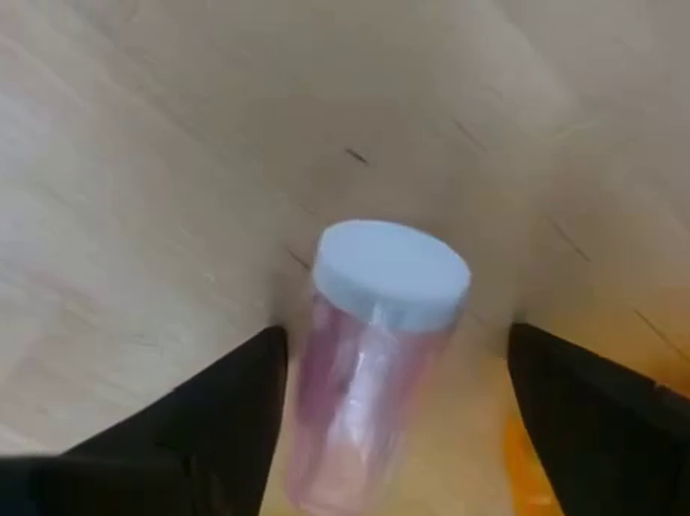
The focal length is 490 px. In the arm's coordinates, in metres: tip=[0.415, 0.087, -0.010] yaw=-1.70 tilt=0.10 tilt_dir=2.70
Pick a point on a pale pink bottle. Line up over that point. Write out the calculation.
Pale pink bottle: at (367, 379)
Where the gripper would land: (404, 351)
Gap right in the image ≈ -0.009 m
Gap up in the image ≈ -0.001 m
Image right, in the arm's axes = (cos(yaw), sin(yaw)) = (cos(-1.70), sin(-1.70)) = (-0.129, -0.992)
Image up, in the arm's axes = (-sin(yaw), cos(yaw)) = (0.992, -0.129)
Move = gap right * image right + gap up * image up = -0.009 * (-0.129, -0.992) + (-0.001) * (0.992, -0.129) = (0.000, 0.009) m
Goal = tip + move = (0.415, 0.087) + (0.000, 0.009) = (0.415, 0.096) m
Length of the move = sqrt(0.000^2 + 0.009^2) = 0.009 m
Lined up before moving (within 0.02 m)? 0.009 < 0.02, so yes
